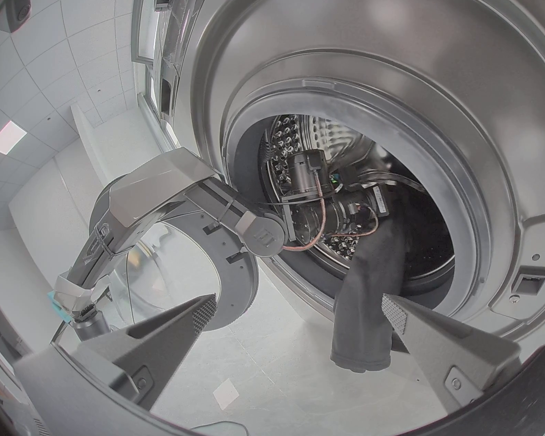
pixel 431,279 observed depth (metres) = 0.167
farther from viewpoint pixel 405,283 vs pixel 417,113 = pixel 405,283
Distance (pixel 431,279, pixel 260,368) (metres) = 0.620
pixel 382,98 depth value (metres) = 0.061
pixel 235,262 depth (from camera) (metres) = 0.359
pixel 424,300 depth value (metres) = 0.158
